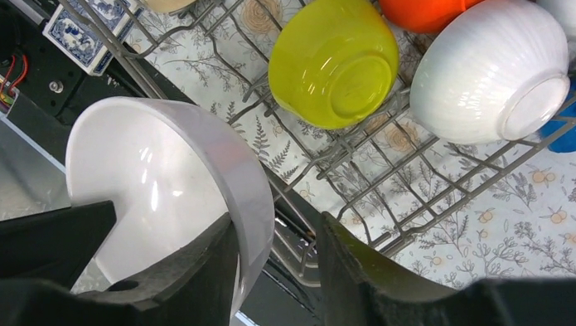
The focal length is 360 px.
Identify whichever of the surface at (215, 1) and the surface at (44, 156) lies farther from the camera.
The surface at (44, 156).
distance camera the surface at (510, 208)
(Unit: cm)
36.7 cm.
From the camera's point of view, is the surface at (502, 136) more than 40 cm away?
No.
